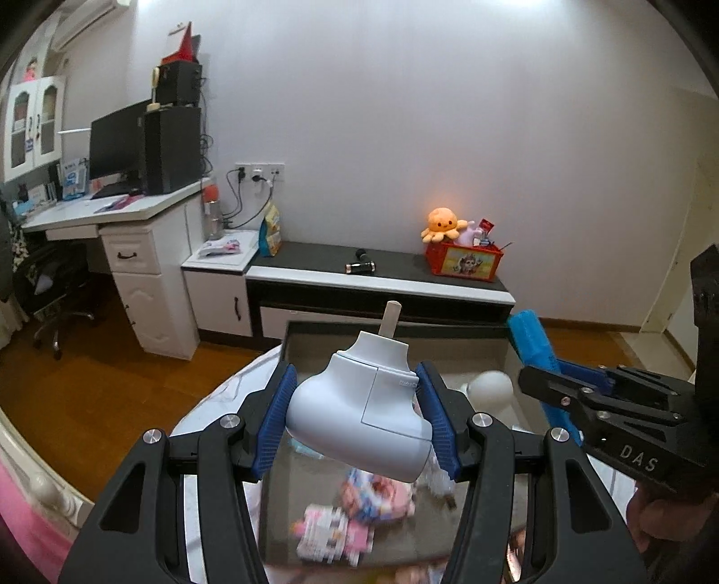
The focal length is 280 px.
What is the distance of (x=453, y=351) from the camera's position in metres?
0.321

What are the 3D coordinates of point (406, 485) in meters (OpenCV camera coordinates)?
(0.042, 0.152, 0.181)

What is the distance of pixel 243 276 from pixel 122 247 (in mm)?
536

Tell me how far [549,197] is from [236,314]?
174.1 cm

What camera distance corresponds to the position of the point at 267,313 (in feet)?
3.802

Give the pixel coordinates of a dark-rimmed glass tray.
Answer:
[396,330]

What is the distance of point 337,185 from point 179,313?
0.925 metres

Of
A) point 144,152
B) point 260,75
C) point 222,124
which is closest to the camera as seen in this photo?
point 144,152

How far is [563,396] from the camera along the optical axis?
0.353ft

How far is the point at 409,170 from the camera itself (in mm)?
1180

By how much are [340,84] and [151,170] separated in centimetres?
88.1

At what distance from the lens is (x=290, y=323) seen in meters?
0.285

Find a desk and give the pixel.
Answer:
[112, 210]

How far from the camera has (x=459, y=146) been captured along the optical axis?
3.624 feet

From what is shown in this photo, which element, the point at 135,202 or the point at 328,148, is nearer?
the point at 135,202

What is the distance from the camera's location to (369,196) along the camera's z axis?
1255 mm

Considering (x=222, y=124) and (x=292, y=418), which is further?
(x=222, y=124)

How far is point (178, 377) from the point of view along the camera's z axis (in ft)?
3.426

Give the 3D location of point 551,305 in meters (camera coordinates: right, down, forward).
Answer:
(1.390, 0.068, 1.586)
